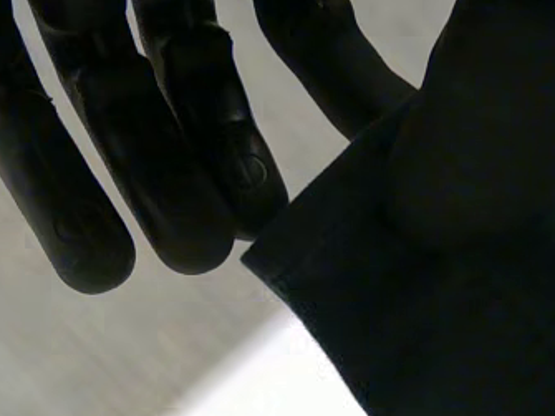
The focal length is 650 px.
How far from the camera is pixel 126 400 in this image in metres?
0.68

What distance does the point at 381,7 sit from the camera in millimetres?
672

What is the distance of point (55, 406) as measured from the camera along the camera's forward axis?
2.168 ft

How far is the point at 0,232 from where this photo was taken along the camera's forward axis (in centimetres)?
60.8

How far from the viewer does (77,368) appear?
659mm

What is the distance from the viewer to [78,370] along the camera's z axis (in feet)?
2.16

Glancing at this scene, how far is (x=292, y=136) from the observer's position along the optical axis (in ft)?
2.17
